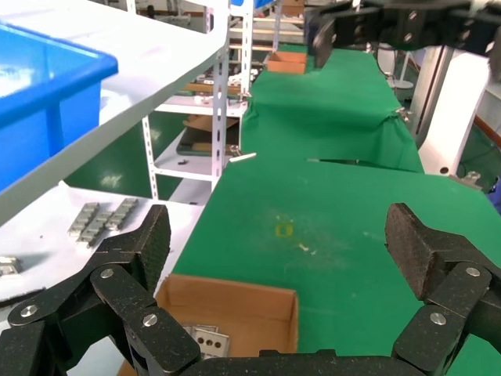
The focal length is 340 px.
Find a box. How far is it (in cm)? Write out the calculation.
Pixel: (286, 62)
Opposite edges: (268, 61), (305, 63)
Size in the image = √((305 - 268)² + (63 - 61)²) = 37 px
True size ≈ 18.4 cm
Distance = focal length · true size / size in the image = 340 · 18.4 / 37 = 169.1 cm
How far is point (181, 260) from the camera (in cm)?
55.0
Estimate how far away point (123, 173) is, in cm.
222.4
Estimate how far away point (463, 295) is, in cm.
9.4
